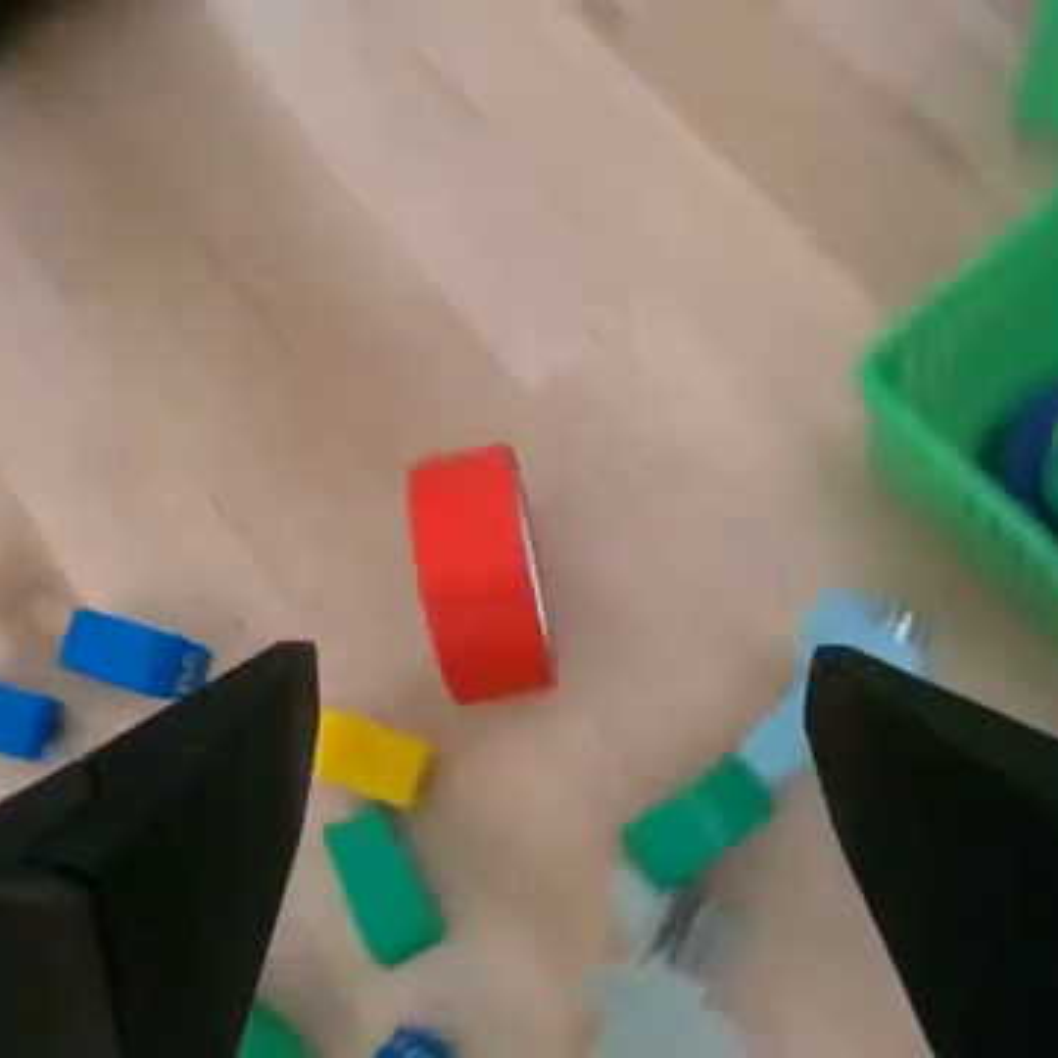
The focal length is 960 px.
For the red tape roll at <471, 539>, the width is 26 millimeters.
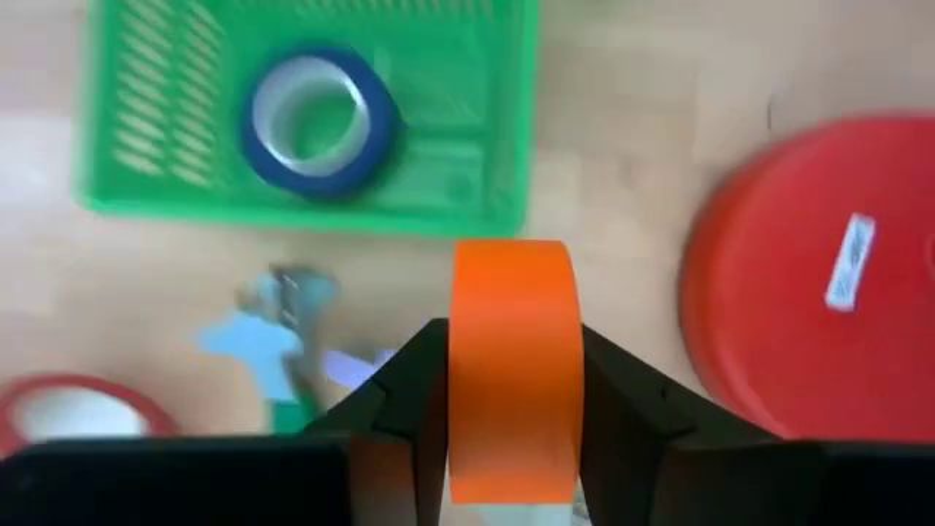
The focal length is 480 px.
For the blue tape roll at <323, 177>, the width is 62 millimeters.
